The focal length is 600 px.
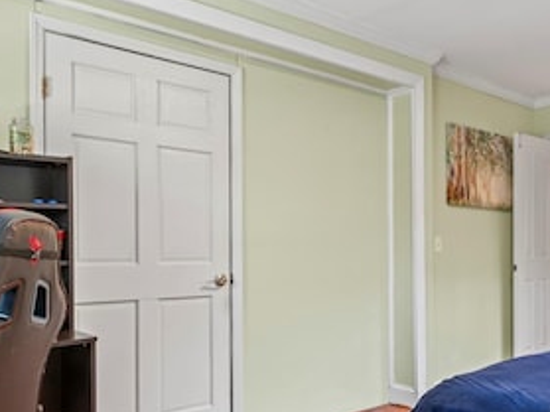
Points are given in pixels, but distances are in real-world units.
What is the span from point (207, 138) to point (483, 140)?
8.09ft

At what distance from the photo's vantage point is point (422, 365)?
4.06m

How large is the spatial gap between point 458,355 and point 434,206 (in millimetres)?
1217

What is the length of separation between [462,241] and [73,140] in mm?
2925

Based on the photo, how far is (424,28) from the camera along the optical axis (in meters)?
3.78

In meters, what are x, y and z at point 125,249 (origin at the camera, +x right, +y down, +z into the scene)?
(-0.73, 0.23, 3.25)

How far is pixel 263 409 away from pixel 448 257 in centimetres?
188

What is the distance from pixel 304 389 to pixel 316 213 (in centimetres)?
114

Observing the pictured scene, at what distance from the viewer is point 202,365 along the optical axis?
345 cm

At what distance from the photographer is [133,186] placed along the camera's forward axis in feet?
10.8

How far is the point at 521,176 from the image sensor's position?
4835 millimetres

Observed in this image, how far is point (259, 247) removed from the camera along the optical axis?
12.1 ft

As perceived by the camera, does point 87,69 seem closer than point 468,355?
Yes

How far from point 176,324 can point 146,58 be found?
1424 mm

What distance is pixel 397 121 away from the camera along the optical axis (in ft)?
14.3

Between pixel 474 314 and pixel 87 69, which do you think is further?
pixel 474 314

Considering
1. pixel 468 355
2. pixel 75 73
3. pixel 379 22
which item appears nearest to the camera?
pixel 75 73

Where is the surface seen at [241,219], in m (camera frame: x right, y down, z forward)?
(-0.17, 0.09, 3.60)

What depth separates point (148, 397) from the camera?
10.7 ft

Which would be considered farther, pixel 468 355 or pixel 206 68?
pixel 468 355

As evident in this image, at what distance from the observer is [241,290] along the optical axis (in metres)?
3.58

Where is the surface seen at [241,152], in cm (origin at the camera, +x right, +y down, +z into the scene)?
(-17, -30, 363)

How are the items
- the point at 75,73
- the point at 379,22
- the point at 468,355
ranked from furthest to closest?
the point at 468,355 > the point at 379,22 > the point at 75,73
